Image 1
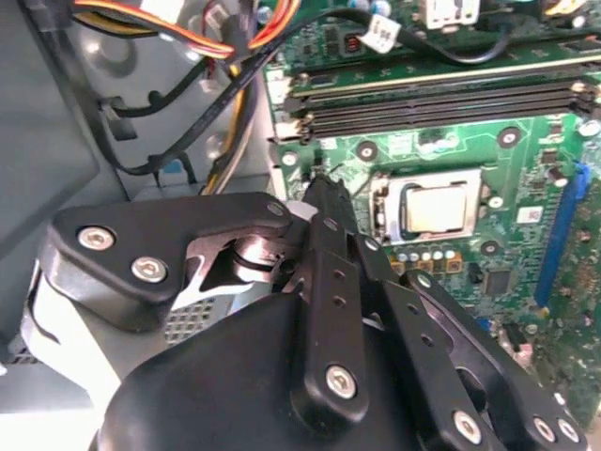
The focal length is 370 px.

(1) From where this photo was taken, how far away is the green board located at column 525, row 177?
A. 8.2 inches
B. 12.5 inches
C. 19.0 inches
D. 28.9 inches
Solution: A
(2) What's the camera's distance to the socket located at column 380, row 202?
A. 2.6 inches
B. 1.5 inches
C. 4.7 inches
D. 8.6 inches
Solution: D
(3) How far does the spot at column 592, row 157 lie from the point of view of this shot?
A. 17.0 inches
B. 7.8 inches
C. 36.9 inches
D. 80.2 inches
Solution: B
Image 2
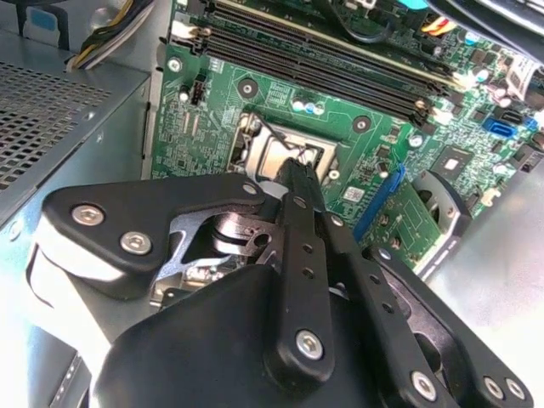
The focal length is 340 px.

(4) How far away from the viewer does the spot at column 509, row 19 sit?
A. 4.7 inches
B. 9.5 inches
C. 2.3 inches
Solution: A
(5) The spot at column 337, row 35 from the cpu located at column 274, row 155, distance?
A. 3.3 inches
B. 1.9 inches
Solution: A
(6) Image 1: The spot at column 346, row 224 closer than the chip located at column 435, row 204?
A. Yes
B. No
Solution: A
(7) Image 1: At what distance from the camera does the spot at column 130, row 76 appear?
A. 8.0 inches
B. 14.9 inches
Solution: A
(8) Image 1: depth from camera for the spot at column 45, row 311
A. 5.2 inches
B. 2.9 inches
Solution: B
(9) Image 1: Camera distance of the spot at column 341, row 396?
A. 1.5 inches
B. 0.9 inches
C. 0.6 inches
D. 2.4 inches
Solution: D
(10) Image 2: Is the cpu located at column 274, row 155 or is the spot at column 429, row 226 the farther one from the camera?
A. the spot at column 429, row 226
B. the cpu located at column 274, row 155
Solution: B
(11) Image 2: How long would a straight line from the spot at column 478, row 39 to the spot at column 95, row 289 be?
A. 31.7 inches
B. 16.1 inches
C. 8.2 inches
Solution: C
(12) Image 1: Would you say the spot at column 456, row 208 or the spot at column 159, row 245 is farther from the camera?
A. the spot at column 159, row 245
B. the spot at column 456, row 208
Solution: B
